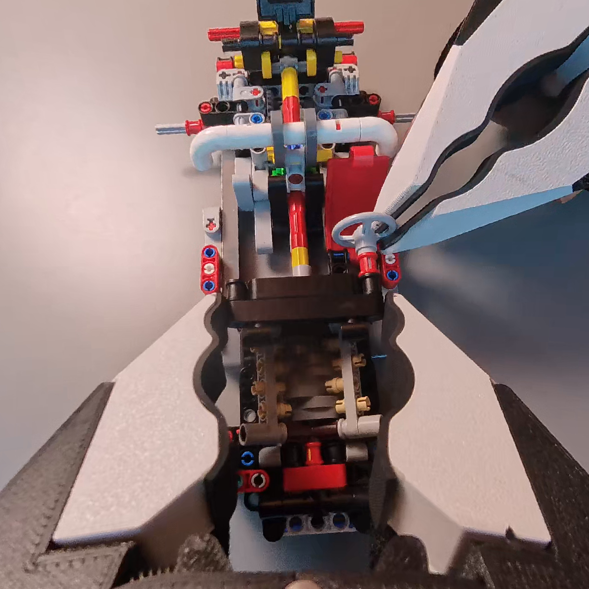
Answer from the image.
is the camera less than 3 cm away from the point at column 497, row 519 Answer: Nope
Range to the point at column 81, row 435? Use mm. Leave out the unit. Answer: 77
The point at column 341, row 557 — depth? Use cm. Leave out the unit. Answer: 14.9
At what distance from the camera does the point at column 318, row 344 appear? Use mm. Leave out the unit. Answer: 148
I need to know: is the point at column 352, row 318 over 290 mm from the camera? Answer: Nope
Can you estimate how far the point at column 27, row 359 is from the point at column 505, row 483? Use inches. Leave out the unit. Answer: 7.9
